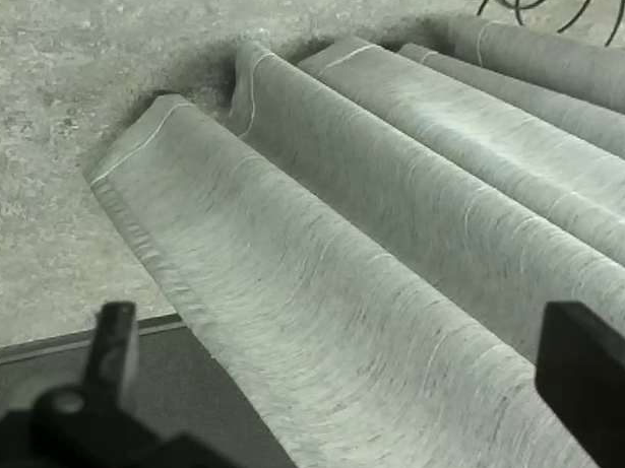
**At what distance from the camera does the curtain at pixel [310, 271] appear, in inches?**
28.8 in

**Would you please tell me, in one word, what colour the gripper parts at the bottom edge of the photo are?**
Black

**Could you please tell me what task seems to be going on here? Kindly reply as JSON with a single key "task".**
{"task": "handling or moving a hanging curtain with a gripper"}

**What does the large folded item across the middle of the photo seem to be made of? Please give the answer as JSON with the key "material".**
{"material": "fabric"}

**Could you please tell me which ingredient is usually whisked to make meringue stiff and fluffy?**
Egg whites

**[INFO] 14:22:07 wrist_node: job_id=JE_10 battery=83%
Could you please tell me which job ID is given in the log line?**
The job ID is JE_10.

